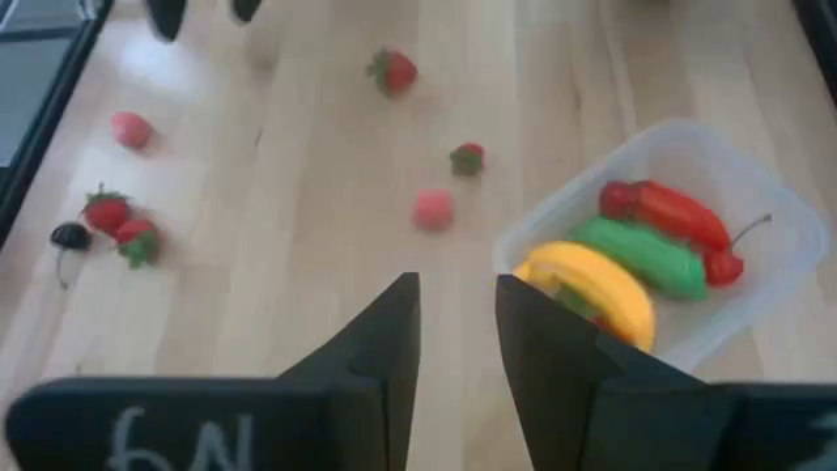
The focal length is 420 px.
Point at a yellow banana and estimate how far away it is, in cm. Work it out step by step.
Pixel: (591, 291)
Opposite edges: (534, 250), (654, 321)
Span in pixels = √((654 - 534)² + (321 - 250)²) = 139 px
Actual span ≈ 8.4 cm
Depth = focal length × actual span / span in pixels = 420 × 8.4 / 139 = 25.4 cm
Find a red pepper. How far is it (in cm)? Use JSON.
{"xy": [670, 208], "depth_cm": 28.6}
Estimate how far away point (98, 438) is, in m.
0.034
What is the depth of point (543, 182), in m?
0.340
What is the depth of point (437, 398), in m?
0.285
